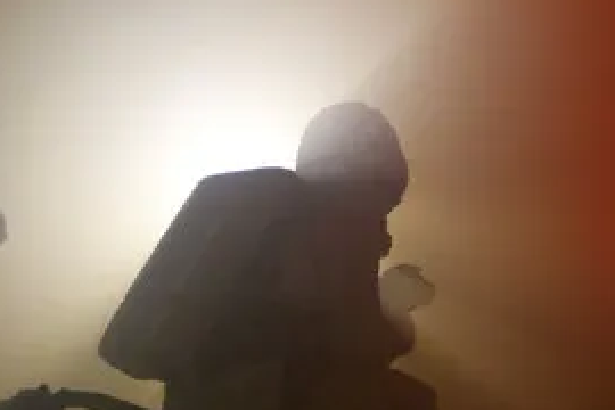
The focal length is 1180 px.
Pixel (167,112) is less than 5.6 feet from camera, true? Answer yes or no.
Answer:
no
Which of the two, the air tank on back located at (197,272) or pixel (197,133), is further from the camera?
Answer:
Pixel (197,133), I'd say.
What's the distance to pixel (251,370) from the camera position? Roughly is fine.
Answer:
Looks like 7 feet.
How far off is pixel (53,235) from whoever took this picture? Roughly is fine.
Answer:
Roughly 10 feet.
